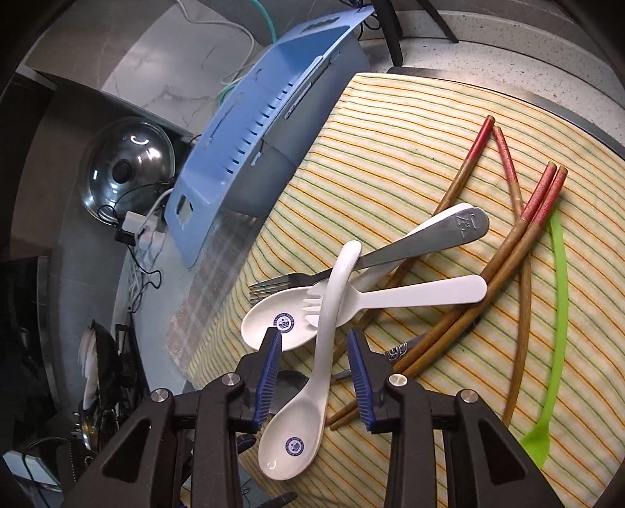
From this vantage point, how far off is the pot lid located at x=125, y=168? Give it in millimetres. 425 millimetres
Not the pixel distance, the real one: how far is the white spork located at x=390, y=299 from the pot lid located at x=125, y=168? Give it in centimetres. 65.4 centimetres
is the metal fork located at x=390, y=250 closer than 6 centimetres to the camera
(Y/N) N
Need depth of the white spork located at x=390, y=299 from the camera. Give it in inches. 5.0 inches
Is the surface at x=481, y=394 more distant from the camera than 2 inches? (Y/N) Y
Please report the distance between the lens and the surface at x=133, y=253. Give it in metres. 0.490 metres
